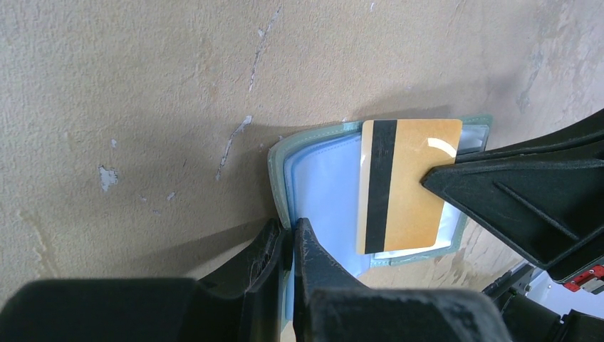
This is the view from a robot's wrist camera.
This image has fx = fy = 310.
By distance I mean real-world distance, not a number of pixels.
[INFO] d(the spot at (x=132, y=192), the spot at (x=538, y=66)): 352 mm
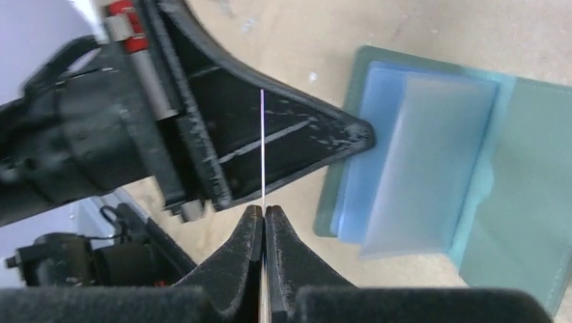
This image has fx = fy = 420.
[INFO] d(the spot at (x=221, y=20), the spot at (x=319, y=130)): 217 mm
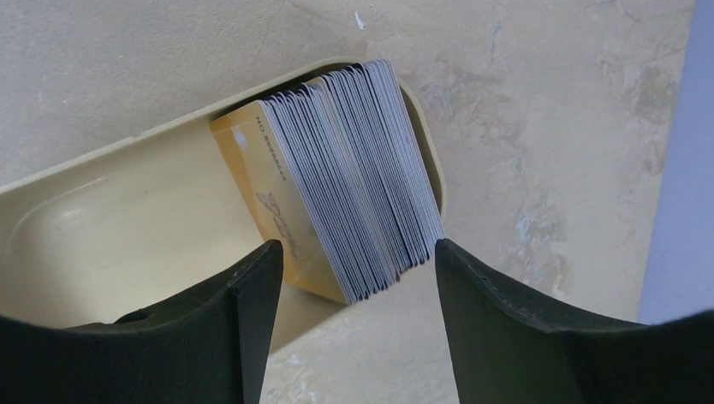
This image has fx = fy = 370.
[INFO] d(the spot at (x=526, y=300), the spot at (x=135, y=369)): 78 mm
